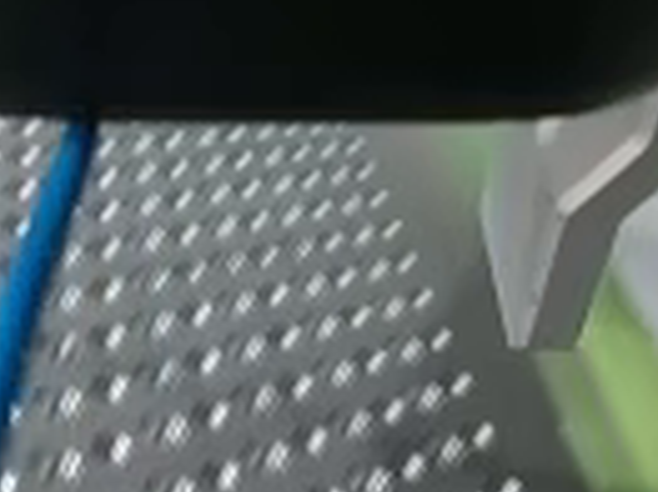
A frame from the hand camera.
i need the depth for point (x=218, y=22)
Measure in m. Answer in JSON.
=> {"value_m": 0.086}
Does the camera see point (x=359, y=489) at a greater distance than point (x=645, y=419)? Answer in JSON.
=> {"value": false}
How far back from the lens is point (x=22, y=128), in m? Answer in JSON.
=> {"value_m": 0.378}
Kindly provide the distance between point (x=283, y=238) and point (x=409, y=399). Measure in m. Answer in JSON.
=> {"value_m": 0.069}
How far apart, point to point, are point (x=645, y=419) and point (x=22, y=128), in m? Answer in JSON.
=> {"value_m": 0.164}
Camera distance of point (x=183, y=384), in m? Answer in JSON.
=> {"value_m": 0.293}
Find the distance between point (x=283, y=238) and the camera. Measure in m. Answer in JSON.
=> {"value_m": 0.378}
